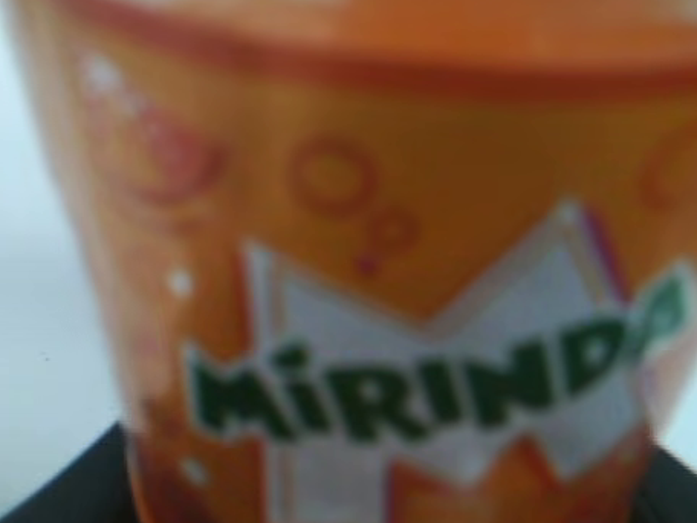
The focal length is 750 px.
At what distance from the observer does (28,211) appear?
0.257 m

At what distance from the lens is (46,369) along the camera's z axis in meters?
0.221

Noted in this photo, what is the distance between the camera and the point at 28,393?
8.48 inches

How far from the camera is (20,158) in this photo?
0.271 meters

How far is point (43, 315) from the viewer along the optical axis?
232 millimetres

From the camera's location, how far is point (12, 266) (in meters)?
0.243
